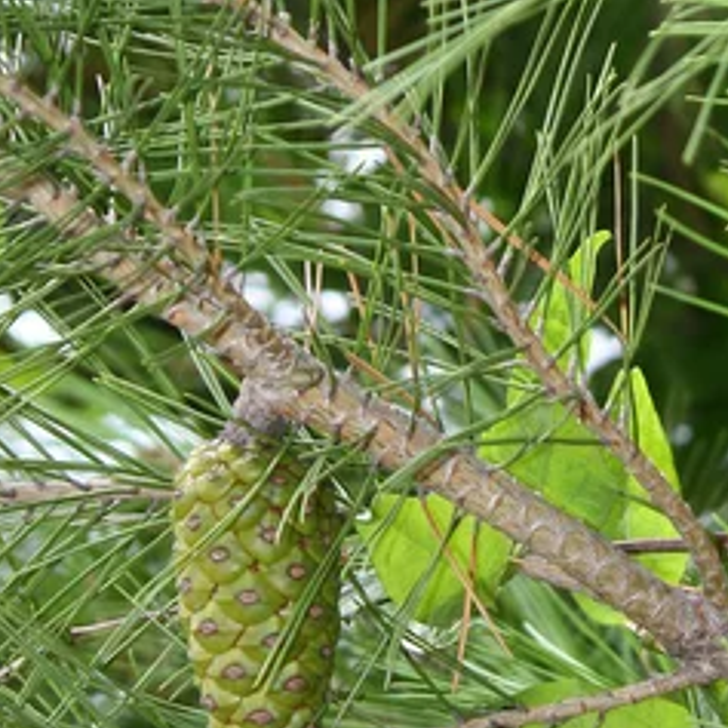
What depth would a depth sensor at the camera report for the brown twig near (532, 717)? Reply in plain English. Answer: Approximately 31.2 inches.
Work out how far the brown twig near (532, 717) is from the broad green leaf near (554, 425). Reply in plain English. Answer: Estimated: 2.8 inches.
